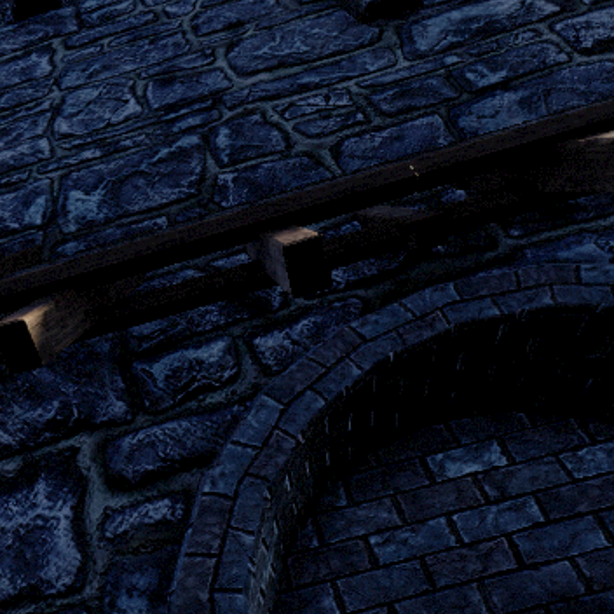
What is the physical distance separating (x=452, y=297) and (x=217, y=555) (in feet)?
5.63

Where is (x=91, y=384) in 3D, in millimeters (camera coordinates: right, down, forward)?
(-1172, 419, 2847)

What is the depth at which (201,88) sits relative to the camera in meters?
4.87

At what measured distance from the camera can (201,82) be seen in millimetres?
4933

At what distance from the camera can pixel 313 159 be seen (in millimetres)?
4047

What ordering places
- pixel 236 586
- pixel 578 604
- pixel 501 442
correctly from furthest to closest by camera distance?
1. pixel 501 442
2. pixel 578 604
3. pixel 236 586

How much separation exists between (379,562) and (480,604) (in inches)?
20.2

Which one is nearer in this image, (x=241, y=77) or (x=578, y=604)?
(x=578, y=604)

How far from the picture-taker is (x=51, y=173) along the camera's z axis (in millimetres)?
4261

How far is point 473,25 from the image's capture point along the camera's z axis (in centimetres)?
502

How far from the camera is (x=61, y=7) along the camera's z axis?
6.44 m

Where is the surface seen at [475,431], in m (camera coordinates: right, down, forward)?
(0.98, 0.78, 3.50)

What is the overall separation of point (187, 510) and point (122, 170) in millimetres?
2796

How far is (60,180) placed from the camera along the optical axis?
419cm

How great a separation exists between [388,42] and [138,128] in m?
2.08

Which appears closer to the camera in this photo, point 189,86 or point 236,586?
point 236,586

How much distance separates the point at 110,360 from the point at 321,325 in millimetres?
1169

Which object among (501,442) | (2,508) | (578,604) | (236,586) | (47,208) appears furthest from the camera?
(47,208)

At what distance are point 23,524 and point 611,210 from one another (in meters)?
3.46

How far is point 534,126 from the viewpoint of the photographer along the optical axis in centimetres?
276

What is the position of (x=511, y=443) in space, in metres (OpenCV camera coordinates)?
(1.17, 0.83, 3.44)

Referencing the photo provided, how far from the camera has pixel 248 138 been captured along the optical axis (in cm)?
430

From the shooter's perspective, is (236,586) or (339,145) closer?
(236,586)
